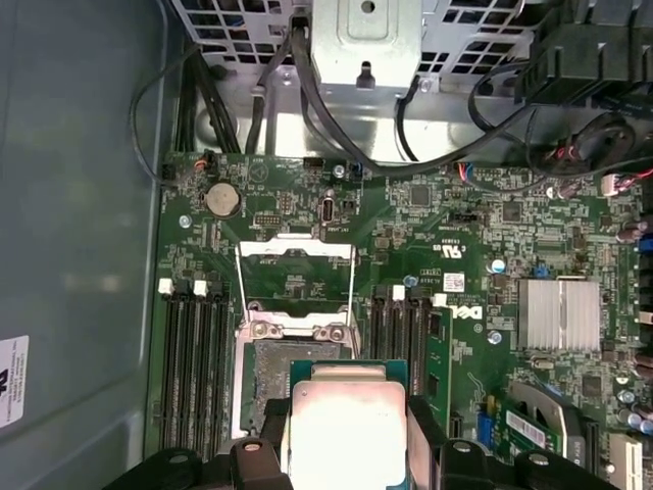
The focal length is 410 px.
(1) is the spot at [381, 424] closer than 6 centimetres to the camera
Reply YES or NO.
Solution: NO
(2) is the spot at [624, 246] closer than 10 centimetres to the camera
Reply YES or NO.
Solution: NO
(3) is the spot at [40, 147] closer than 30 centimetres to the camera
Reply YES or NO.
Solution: YES
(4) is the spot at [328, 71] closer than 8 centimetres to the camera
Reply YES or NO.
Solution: NO
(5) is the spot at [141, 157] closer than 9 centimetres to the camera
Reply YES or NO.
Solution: NO
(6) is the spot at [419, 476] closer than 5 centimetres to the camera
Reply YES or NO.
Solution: NO
